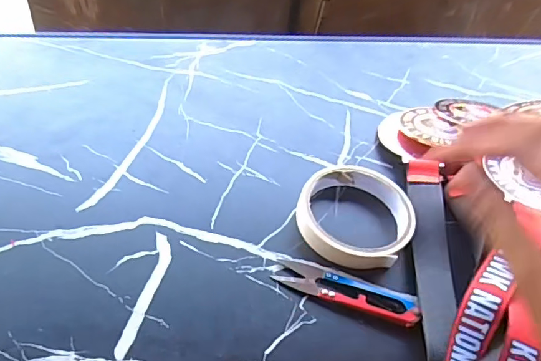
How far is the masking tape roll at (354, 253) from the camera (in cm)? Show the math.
Opposite edges: (294, 215), (415, 215)
True size: about 9.5 cm
Apparent size = 415 - 294 = 121 px
Focal length: about 460 px
Depth = focal length * true size / apparent size = 460 * 9.5 / 121 = 36.1 cm
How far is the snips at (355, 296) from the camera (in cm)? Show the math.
Opposite edges: (271, 275), (418, 322)
True size: about 11.0 cm
Apparent size = sqrt((418 - 271)^2 + (322 - 275)^2) = 154 px
Depth = focal length * true size / apparent size = 460 * 11.0 / 154 = 32.9 cm
